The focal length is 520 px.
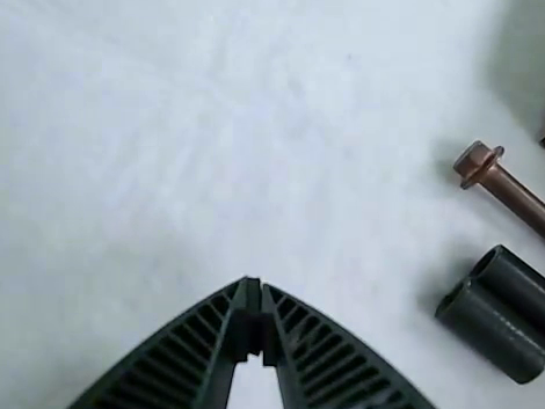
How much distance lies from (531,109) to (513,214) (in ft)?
0.171

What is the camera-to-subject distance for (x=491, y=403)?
0.164 m

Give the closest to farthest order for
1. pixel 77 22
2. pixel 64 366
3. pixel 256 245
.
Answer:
1. pixel 64 366
2. pixel 256 245
3. pixel 77 22

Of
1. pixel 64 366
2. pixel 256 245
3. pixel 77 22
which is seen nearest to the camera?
pixel 64 366

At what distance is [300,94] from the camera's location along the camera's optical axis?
0.204 metres

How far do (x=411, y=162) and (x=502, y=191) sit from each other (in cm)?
3.4

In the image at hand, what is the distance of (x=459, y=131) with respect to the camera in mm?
207

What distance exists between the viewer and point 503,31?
0.763ft

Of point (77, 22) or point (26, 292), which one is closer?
point (26, 292)

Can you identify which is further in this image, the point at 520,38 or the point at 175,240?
the point at 520,38

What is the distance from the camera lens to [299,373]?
3.82 inches

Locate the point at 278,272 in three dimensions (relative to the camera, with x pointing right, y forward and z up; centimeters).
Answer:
(0.2, 17.4, -2.3)

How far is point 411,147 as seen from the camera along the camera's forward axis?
0.660ft

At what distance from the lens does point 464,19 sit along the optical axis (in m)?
0.232

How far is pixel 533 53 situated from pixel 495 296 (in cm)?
12.3

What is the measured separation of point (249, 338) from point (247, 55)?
125mm

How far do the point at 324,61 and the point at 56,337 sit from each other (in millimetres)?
140

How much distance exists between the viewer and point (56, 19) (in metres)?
0.205

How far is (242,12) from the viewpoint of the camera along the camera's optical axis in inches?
8.54

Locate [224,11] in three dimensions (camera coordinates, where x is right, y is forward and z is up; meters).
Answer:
(-0.019, 0.216, 0.078)

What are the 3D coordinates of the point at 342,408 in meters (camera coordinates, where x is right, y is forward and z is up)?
(0.012, 0.087, -0.035)
